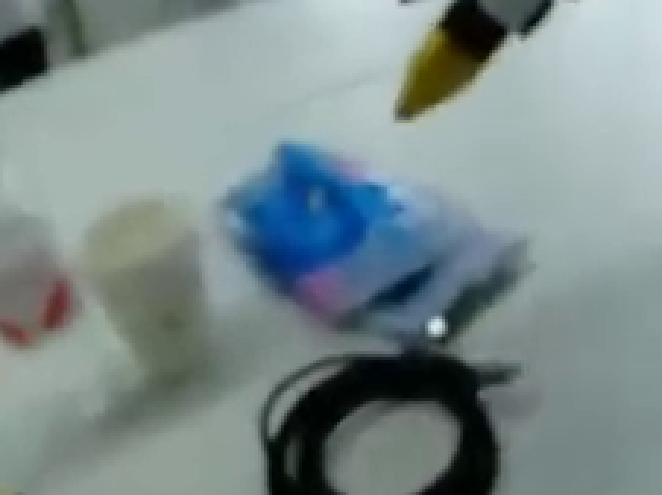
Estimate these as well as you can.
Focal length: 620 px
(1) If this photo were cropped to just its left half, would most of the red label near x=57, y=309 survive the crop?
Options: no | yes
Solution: yes
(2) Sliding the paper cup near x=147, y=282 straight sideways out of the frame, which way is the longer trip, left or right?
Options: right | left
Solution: right
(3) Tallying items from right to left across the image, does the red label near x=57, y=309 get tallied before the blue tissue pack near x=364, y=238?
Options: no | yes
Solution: no
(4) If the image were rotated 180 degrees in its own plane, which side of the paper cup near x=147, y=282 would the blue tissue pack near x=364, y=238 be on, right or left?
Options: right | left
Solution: left
